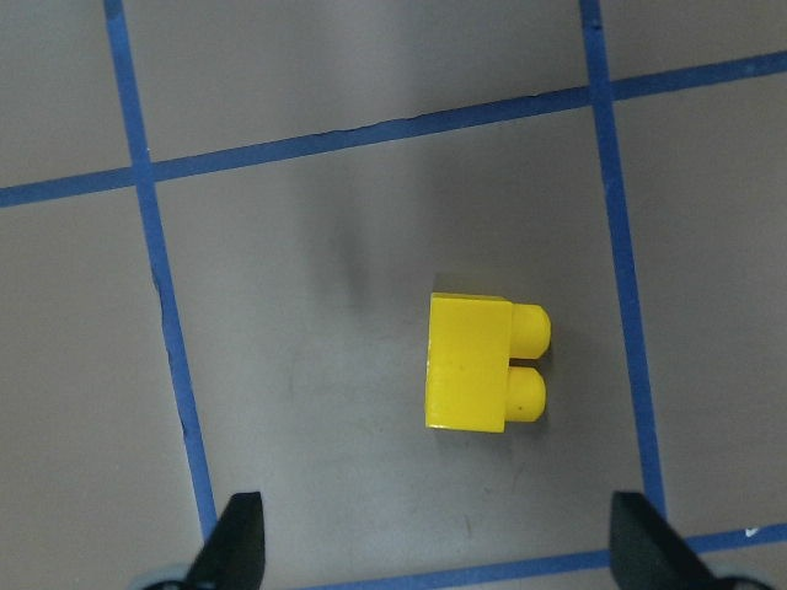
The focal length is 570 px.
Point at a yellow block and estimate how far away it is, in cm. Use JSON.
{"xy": [480, 332], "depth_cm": 26.5}
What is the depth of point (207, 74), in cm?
29.1
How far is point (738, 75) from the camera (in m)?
0.278
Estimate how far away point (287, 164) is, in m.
0.294
